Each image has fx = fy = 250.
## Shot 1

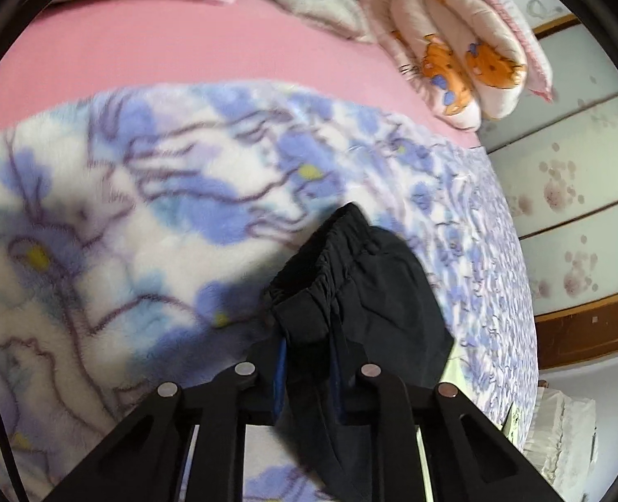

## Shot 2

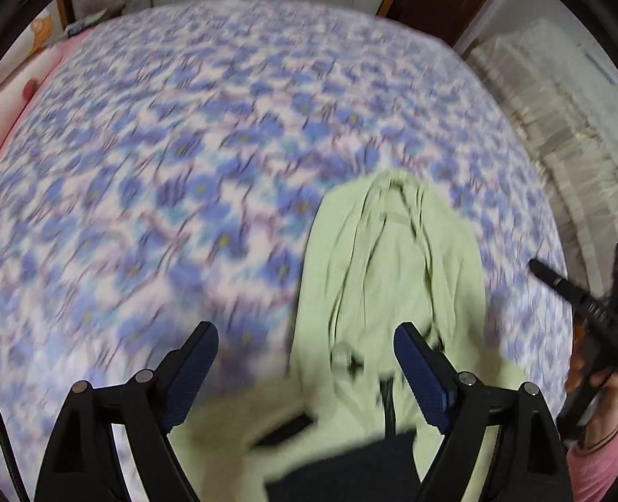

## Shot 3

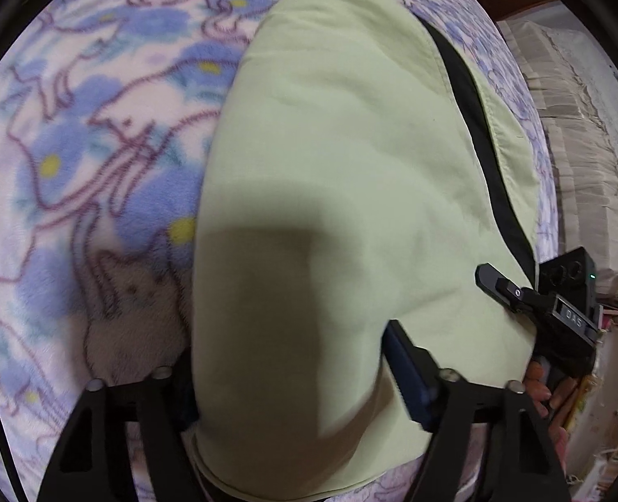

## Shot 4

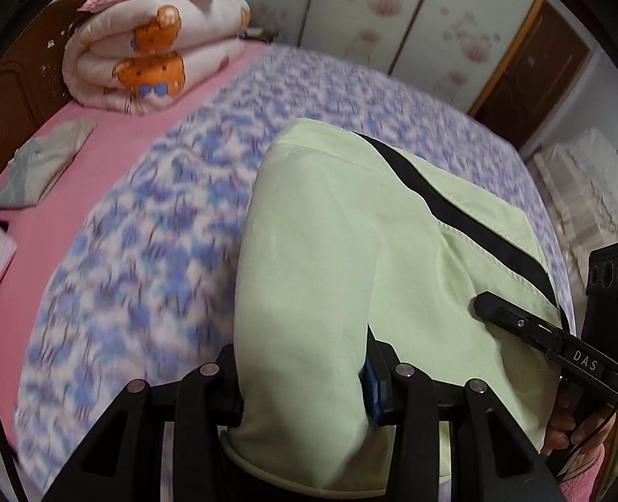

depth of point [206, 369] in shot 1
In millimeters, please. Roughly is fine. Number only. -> 99
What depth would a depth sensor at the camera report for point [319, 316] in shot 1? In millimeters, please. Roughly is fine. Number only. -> 103
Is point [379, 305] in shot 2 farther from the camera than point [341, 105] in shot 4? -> No.
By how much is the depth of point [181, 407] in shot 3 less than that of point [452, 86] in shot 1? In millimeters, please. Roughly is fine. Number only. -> 405
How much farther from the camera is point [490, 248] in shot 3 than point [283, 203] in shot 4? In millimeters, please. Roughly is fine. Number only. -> 27
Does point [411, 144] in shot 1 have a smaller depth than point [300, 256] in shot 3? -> No.
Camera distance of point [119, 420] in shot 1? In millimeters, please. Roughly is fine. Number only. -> 68
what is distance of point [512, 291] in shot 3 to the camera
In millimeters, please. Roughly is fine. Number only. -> 143
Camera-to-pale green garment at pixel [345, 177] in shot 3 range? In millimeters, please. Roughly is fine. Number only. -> 105
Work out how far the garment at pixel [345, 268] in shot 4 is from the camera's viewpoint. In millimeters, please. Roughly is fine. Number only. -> 118
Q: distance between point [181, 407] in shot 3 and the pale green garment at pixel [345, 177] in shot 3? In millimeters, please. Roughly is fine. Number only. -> 108
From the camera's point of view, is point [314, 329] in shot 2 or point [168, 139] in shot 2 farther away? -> point [168, 139] in shot 2
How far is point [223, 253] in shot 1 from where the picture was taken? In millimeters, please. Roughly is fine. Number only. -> 118
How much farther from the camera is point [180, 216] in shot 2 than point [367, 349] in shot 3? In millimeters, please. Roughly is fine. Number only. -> 170
